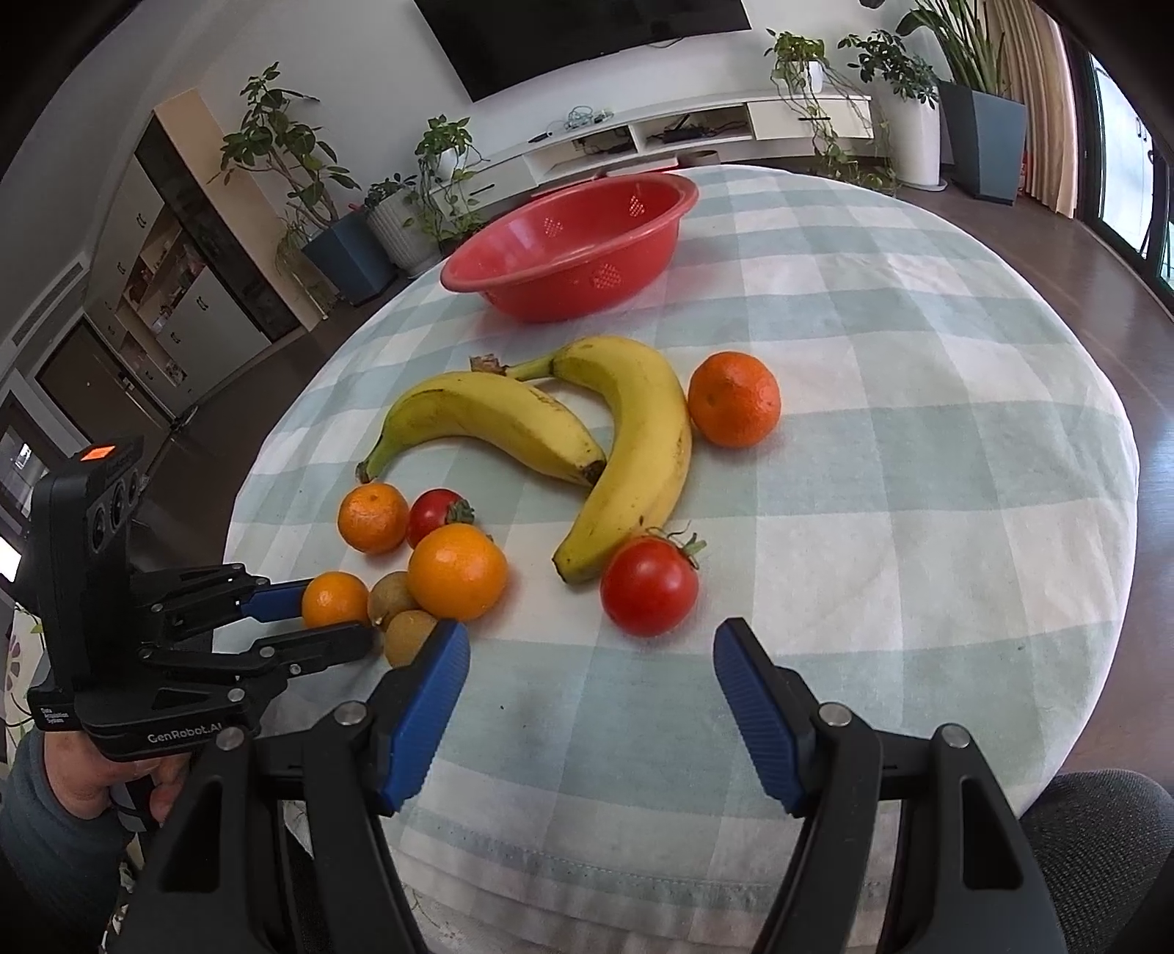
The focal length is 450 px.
<question>I'd like the distance from the camera to the banana at <503, 412>.</question>
<answer>About 19.9 centimetres</answer>
<question>Could a parallel gripper set to 5 centimetres close around the tomato at <650, 577>? (Y/N)</question>
<answer>Y</answer>
<question>Give me the depth of the green-and-white checked cloth.</question>
<answer>About 12.6 centimetres</answer>
